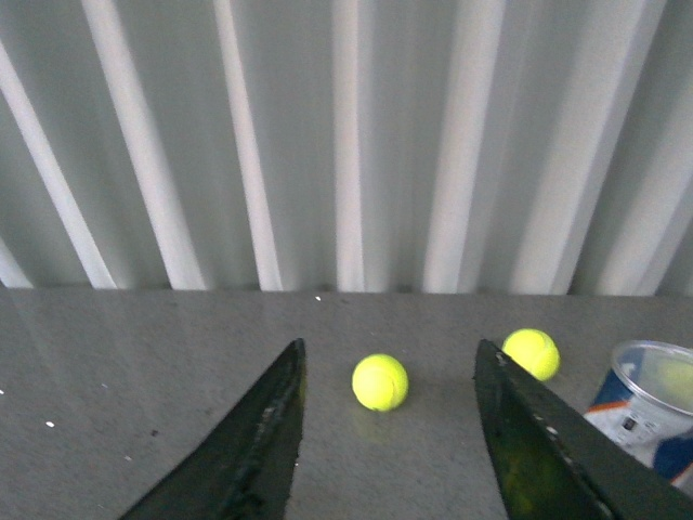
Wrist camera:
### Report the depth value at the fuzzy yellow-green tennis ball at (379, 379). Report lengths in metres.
0.507 metres

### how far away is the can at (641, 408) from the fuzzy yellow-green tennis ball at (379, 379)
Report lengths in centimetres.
26.8 centimetres

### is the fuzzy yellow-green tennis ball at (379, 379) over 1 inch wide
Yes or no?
Yes

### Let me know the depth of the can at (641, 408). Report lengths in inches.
11.9 inches

